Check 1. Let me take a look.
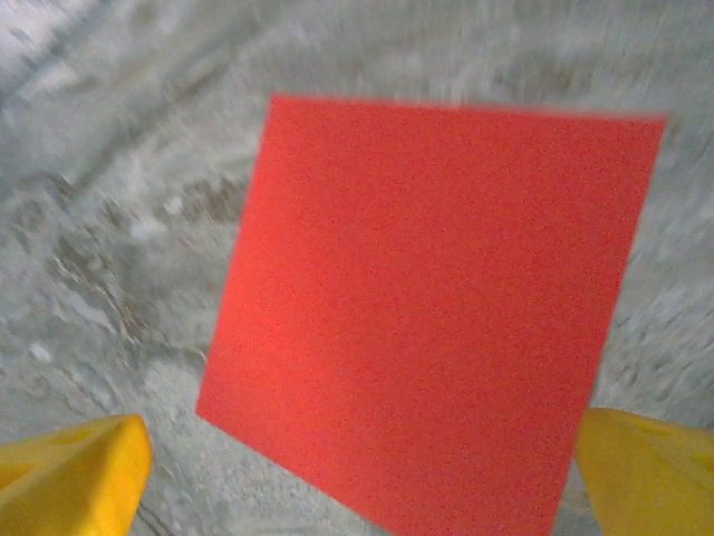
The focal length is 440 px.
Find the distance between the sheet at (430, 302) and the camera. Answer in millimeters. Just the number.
198
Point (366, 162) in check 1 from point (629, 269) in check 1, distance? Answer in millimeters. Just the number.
126
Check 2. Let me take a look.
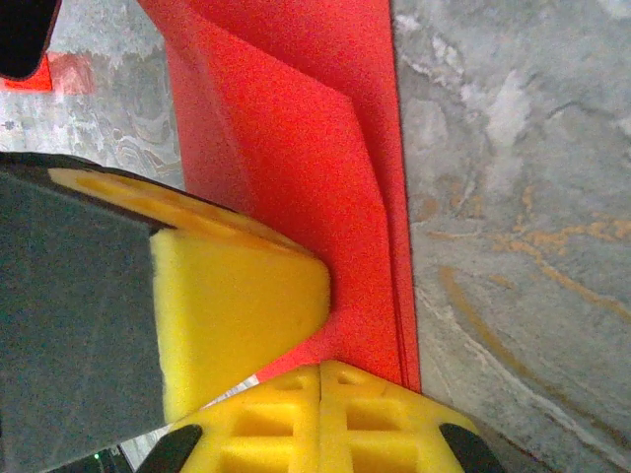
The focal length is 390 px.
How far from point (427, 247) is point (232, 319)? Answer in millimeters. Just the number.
38
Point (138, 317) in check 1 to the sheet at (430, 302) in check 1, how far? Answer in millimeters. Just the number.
209
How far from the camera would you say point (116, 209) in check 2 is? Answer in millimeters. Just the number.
66
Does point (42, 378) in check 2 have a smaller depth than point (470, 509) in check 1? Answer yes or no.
Yes
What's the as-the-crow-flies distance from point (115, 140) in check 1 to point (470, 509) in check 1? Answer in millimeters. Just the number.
341
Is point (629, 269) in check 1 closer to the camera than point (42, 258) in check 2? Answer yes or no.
No
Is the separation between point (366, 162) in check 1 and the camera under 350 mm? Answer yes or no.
Yes
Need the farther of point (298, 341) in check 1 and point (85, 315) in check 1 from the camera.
point (85, 315) in check 1
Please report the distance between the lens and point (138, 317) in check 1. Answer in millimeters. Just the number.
297
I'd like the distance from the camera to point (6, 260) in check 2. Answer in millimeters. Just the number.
65
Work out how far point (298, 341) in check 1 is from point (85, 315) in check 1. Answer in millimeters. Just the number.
201
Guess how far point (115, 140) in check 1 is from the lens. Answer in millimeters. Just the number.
331
